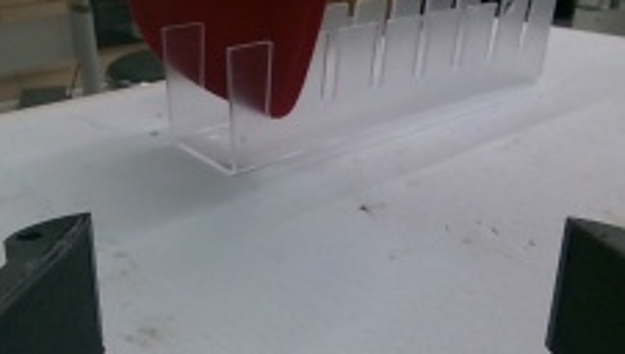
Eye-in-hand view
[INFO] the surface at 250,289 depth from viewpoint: 22.3cm
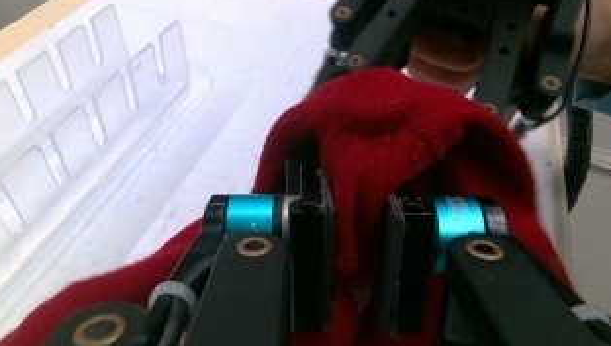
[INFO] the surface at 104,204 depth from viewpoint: 29.7cm
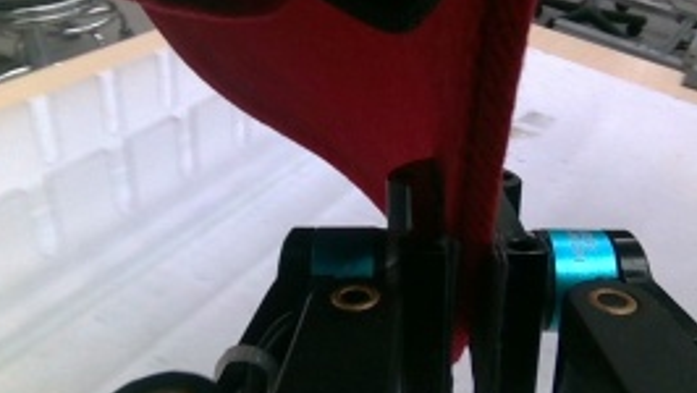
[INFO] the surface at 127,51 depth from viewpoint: 52.4cm
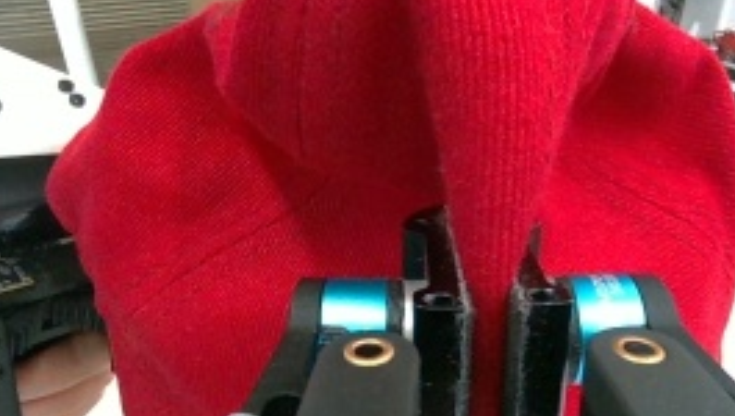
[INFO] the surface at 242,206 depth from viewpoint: 11.9cm
